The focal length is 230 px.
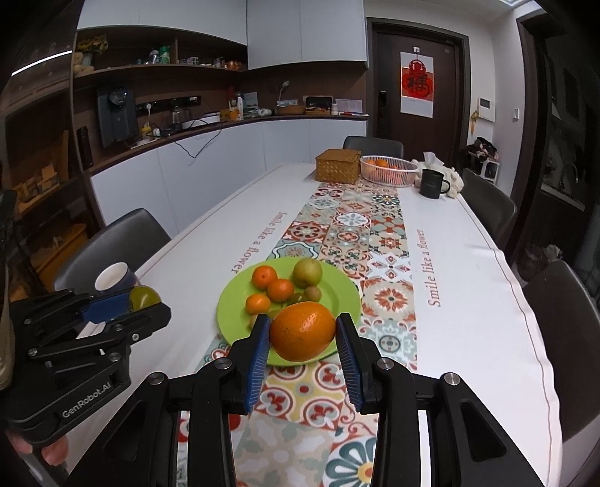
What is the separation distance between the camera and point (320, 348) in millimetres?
112

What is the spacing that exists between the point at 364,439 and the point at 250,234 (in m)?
0.490

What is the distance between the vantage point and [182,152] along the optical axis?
103.5 centimetres

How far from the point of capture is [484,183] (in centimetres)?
64.6

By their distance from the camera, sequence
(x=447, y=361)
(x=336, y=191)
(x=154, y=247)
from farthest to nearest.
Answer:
(x=336, y=191) > (x=154, y=247) > (x=447, y=361)

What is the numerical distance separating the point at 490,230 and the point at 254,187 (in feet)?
2.822

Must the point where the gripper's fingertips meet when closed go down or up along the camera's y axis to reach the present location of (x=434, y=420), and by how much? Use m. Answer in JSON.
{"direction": "down", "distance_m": 0.019}

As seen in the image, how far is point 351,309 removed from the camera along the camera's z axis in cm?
33.2

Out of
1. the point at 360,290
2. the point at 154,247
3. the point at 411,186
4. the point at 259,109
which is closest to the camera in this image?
the point at 360,290

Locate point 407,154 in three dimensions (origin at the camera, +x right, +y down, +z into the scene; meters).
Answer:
(1.047, -1.045, 2.001)

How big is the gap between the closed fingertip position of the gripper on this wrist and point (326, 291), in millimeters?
254

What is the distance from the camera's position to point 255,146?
174.2 cm

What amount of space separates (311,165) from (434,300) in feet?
3.105

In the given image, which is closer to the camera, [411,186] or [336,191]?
[336,191]

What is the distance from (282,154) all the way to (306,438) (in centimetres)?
206.0

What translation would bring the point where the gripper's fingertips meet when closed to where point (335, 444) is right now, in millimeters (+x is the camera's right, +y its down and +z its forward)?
(34, 167, 62)

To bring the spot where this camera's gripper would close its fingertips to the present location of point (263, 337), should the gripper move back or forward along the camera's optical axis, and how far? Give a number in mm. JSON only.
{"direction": "back", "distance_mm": 30}

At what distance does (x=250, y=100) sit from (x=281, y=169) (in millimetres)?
1496

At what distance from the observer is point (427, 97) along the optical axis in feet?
5.195

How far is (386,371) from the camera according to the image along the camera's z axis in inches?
2.75

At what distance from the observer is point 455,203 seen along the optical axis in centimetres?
72.1

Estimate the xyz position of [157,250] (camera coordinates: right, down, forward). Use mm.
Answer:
(-400, -21, 543)

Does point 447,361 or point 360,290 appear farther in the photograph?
point 360,290

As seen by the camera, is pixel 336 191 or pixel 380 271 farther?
pixel 336 191

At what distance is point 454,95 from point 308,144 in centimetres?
157.8

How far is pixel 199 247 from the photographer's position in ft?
1.704

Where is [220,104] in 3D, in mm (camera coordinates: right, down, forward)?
(-781, -1442, 1718)
